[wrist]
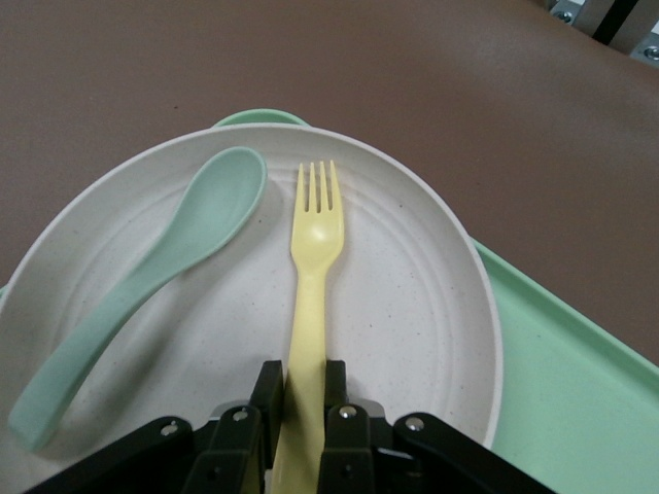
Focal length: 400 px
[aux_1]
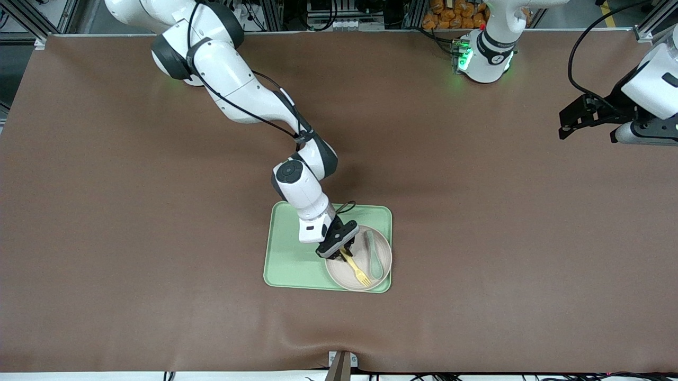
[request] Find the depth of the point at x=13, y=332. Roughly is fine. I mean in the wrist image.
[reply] Approximately 15 centimeters.
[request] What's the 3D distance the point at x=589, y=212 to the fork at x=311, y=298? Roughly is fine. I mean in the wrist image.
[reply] approx 15 centimeters
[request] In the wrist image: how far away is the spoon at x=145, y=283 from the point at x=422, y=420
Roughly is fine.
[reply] Around 12 centimeters, point to point.
